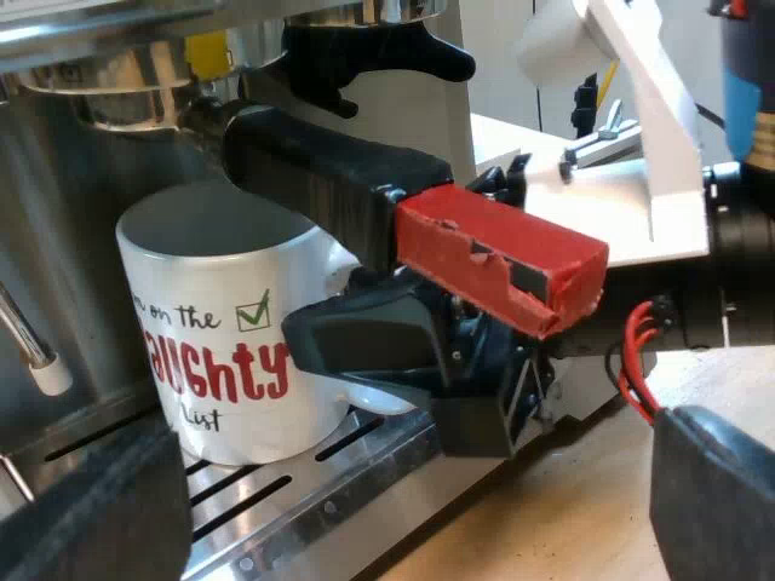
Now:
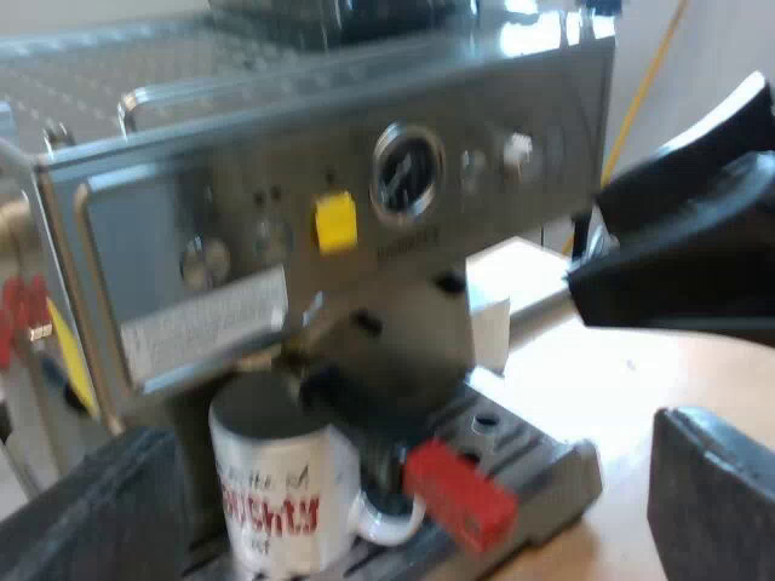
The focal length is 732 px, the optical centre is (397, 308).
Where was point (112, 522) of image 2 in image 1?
on the gripper
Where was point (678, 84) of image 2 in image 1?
out of view
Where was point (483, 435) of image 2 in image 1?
hidden
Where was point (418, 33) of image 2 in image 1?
out of view
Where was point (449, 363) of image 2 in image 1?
hidden
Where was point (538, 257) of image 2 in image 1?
[540, 136]
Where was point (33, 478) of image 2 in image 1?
out of view
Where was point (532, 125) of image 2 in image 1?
out of view
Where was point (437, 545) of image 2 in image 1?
hidden
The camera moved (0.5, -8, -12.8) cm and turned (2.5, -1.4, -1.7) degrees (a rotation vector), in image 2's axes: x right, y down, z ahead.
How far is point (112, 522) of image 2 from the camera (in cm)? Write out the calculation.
Same point in image 1: it moves with the camera, so can't triangulate
Depth ≈ 9.5 cm
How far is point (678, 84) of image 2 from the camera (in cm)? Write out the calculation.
Same point in image 1: out of view, so can't triangulate
Depth ≈ 138.9 cm
